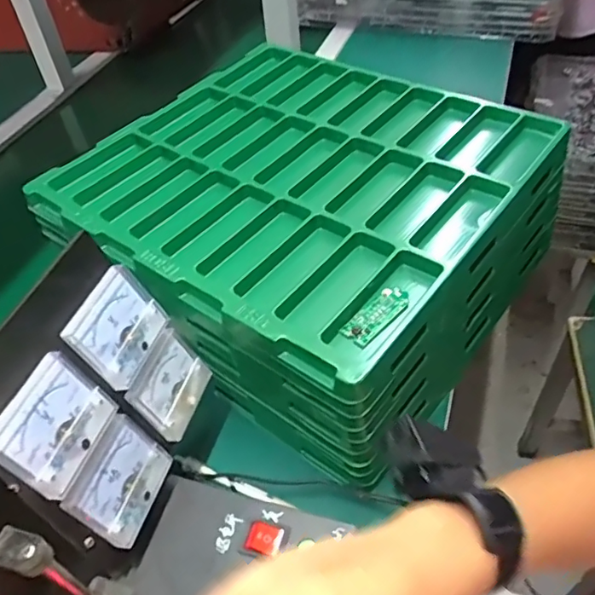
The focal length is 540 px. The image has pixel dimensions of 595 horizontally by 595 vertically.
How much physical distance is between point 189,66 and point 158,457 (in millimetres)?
1281

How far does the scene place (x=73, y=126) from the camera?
1.061 m

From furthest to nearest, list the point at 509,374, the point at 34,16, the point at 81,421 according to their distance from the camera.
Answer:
the point at 509,374, the point at 34,16, the point at 81,421

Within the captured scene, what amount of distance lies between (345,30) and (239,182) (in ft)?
2.492

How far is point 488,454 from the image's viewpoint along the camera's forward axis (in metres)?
1.260

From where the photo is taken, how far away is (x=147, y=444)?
1.231 feet

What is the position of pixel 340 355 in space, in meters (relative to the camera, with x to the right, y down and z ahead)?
(0.029, 0.039, 0.367)

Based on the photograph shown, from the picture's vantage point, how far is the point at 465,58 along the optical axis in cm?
101.4

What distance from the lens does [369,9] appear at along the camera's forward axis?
1.194 m

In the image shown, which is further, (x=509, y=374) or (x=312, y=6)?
(x=509, y=374)

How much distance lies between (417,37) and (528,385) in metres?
0.806

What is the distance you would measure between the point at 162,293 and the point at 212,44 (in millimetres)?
1275

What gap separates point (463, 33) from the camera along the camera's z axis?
1044mm

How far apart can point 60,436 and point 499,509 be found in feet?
0.821

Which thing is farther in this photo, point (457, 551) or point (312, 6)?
point (312, 6)

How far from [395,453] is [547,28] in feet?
3.436

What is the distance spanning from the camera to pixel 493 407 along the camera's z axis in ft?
4.238

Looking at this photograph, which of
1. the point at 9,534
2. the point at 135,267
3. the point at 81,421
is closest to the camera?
the point at 9,534

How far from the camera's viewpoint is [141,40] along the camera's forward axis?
1.283 m

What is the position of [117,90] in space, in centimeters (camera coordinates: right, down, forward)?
(-42.3, -48.5, 127.9)

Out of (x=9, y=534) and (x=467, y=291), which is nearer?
(x=9, y=534)

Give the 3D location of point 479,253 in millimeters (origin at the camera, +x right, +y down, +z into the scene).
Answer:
(150, -36, 449)

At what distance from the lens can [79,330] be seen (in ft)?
1.125
